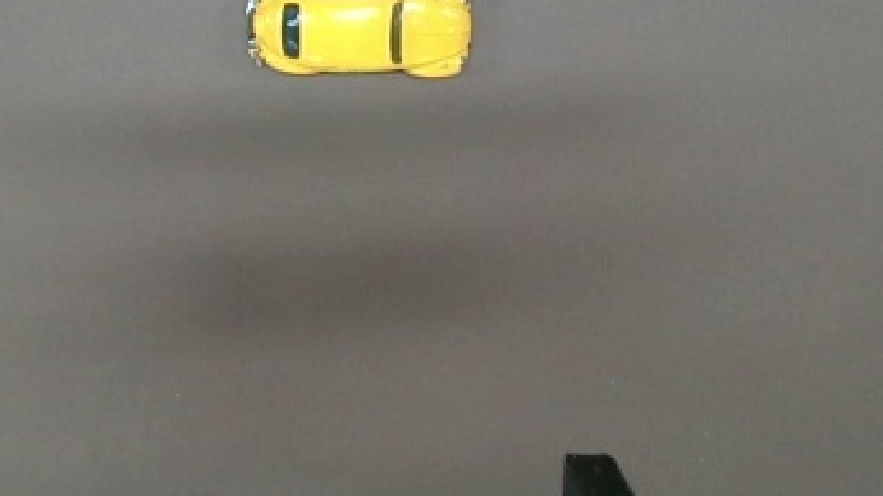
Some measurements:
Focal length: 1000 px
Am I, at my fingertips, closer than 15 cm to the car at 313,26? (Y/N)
N.
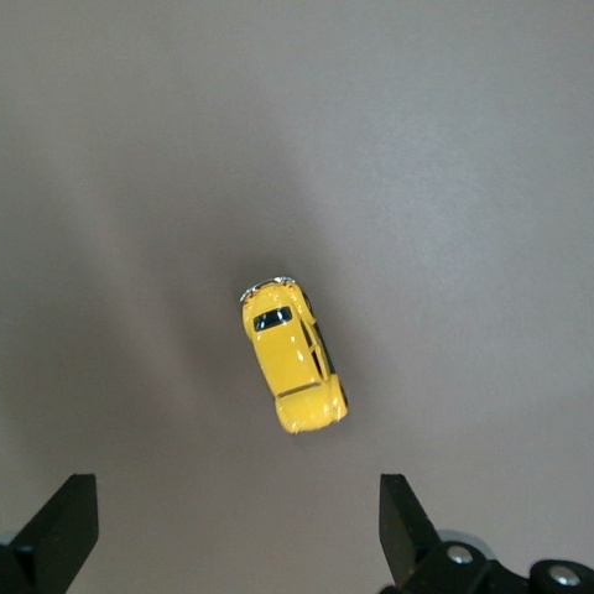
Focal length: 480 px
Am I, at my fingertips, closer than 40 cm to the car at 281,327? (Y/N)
Y.
